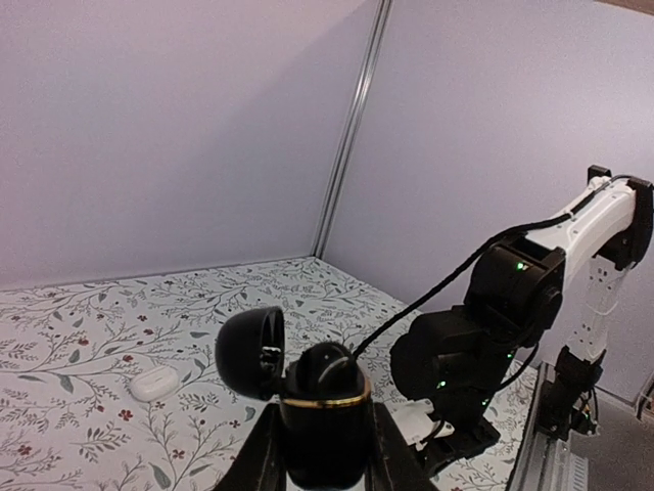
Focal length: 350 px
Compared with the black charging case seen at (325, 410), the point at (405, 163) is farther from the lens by 85.1 centimetres.
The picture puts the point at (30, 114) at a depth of 38.6 centimetres.
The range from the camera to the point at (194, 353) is 46.7 centimetres.
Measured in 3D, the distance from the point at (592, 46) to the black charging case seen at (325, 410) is 95.6 centimetres.
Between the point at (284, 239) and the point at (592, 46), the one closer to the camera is the point at (592, 46).
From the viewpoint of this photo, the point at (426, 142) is 87.4 centimetres away.
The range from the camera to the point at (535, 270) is 25.3 centimetres.
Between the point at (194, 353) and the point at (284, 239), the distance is 53.7 centimetres.
